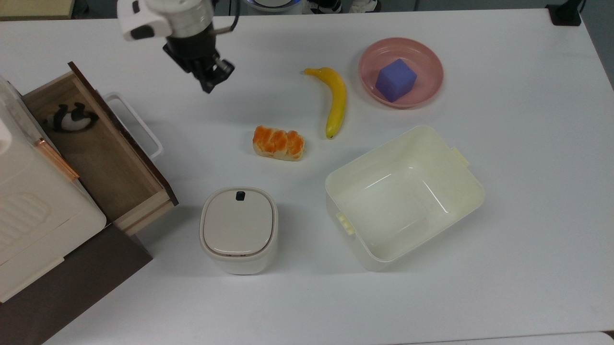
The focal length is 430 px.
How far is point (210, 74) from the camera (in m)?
0.727
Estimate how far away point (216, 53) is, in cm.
67.3
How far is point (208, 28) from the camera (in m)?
0.621
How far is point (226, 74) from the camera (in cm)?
68.3
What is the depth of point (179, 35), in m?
0.589
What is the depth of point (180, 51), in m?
0.634
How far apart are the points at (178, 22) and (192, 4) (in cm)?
3.3
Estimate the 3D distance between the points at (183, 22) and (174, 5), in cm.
3.0
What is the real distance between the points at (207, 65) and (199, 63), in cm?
1.4
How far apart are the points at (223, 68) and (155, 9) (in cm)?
15.1
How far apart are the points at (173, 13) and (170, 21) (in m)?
0.017
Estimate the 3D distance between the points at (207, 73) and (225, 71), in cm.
5.0
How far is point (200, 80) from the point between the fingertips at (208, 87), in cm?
3.4
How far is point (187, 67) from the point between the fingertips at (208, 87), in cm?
6.2
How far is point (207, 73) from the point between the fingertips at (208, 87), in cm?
6.3
